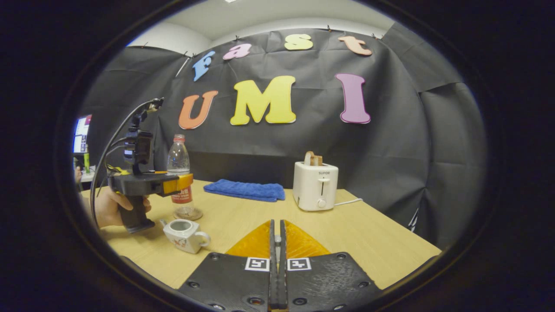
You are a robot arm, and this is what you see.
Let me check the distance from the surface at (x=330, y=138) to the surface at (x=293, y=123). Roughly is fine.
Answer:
19 centimeters
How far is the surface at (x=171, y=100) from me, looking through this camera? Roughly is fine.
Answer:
72 centimeters
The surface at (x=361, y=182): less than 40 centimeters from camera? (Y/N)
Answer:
N
